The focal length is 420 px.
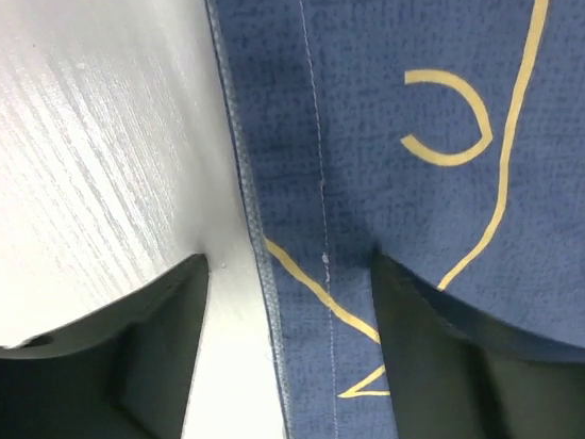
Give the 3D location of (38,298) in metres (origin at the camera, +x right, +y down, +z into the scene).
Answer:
(-0.089, 0.028, 0.143)

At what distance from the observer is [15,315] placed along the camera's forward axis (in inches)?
5.75

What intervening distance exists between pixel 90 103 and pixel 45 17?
23 mm

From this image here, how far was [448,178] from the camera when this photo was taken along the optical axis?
13.6 cm

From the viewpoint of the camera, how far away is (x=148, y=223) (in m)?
0.13

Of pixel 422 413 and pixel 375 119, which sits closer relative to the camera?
pixel 422 413

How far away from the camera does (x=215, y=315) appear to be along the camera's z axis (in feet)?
0.51

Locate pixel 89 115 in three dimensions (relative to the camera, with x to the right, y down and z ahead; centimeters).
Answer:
(-5.7, -2.9, 11.4)

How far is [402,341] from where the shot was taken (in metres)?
0.11

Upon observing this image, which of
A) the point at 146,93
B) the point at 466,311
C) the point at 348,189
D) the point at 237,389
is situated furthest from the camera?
the point at 237,389

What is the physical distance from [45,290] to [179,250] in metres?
0.05

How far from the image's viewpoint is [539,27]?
11.5cm

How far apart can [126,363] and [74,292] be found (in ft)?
0.26

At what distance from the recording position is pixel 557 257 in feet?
0.52

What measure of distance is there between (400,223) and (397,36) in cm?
6.0

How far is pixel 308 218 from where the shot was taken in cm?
13.8

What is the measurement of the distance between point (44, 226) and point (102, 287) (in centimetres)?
2.8

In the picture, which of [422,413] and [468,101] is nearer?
[422,413]

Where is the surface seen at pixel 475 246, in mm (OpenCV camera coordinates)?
(67, 10, 152)

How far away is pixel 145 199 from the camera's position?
0.13 metres

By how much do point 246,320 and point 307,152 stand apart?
0.229 ft

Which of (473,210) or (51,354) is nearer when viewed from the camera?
(51,354)

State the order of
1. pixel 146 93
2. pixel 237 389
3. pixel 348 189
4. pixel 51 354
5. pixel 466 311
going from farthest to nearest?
pixel 237 389
pixel 348 189
pixel 146 93
pixel 466 311
pixel 51 354
